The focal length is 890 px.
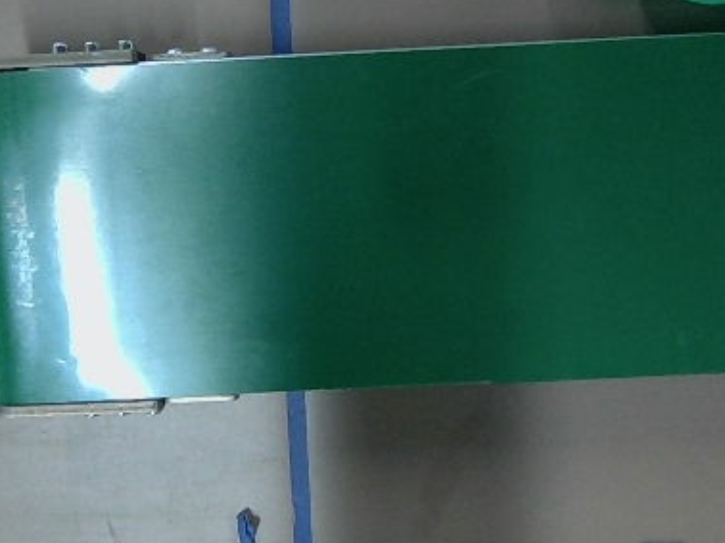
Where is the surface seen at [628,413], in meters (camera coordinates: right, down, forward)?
(0.143, 0.076, 0.493)

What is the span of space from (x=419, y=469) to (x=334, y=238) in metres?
0.163

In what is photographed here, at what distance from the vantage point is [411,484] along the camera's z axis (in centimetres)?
49.3

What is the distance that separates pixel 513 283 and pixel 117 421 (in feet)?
0.746

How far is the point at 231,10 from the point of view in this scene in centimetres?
44.2

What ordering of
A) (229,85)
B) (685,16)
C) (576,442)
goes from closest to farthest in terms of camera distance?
(229,85) → (685,16) → (576,442)

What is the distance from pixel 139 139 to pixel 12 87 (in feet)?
0.192

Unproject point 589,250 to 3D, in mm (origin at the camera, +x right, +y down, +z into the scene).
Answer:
(100, -10, 399)

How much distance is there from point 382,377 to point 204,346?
0.268 ft

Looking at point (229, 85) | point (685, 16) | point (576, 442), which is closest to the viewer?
point (229, 85)

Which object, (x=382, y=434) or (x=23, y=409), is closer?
(x=23, y=409)

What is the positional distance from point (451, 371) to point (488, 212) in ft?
0.243

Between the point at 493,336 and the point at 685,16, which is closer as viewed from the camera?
the point at 493,336

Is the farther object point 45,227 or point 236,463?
point 236,463

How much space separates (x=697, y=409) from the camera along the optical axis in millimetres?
495

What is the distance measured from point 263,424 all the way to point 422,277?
0.142 meters

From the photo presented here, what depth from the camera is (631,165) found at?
393mm

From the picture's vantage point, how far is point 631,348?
0.409 metres

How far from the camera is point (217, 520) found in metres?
0.491

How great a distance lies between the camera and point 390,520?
19.54 inches

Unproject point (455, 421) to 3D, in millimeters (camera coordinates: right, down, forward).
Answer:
(50, 81, 488)

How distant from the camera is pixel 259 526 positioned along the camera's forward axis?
1.618ft

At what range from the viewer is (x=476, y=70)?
38.1 cm
